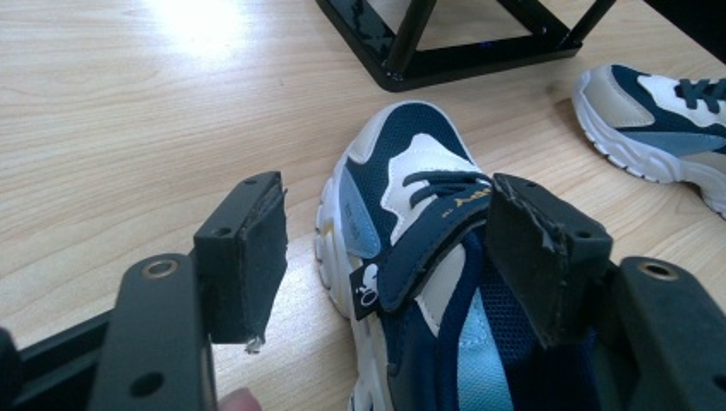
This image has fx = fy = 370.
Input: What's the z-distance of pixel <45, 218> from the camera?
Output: Maybe 17.0 centimetres.
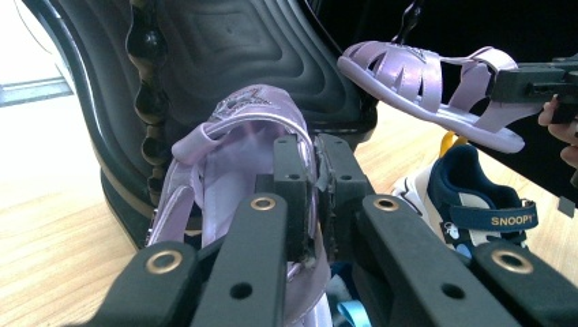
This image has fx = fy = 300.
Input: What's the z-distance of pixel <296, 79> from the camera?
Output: Maybe 30.2 centimetres.
